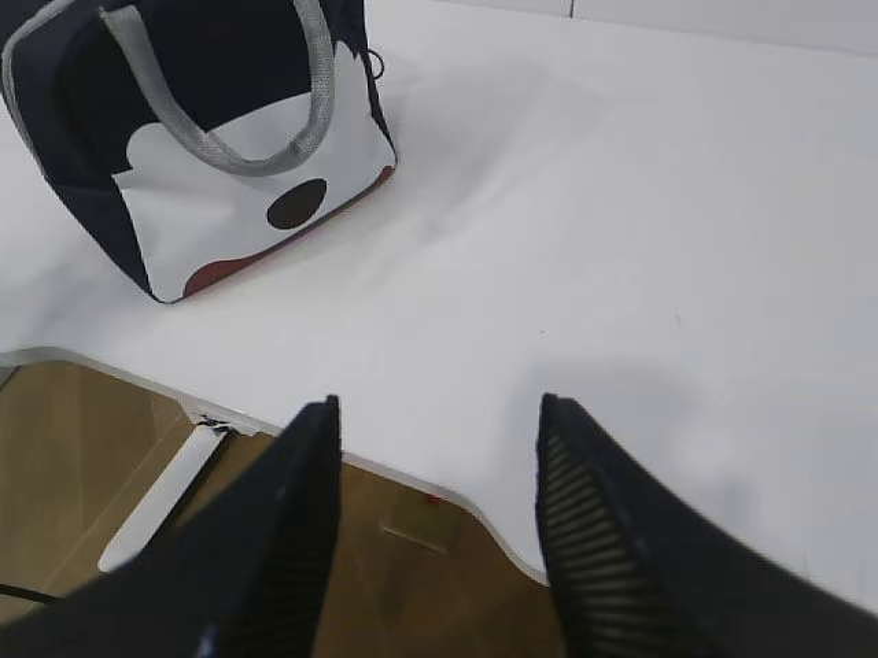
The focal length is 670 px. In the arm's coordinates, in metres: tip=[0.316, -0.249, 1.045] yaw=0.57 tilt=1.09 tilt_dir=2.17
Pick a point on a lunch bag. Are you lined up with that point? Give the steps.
Lunch bag: pixel (194, 137)
Where the gripper would land if lowered straight down: below the image
Error right in the image: about -0.147 m
Error up in the image: about 0.280 m
Image right, in the arm's axes = (cos(yaw), sin(yaw)) = (cos(0.57), sin(0.57)) = (0.842, 0.540)
Image up, in the arm's axes = (-sin(yaw), cos(yaw)) = (-0.540, 0.842)
Move = error right * image right + error up * image up = -0.147 * (0.842, 0.540) + 0.280 * (-0.540, 0.842) = (-0.275, 0.156) m
Target = tip + move = (0.316, -0.249) + (-0.275, 0.156) = (0.041, -0.093) m
Distance to move = sqrt((-0.275)^2 + 0.156^2) = 0.316 m
Lined up (within 0.02 m)? 0.316 >= 0.02, so no
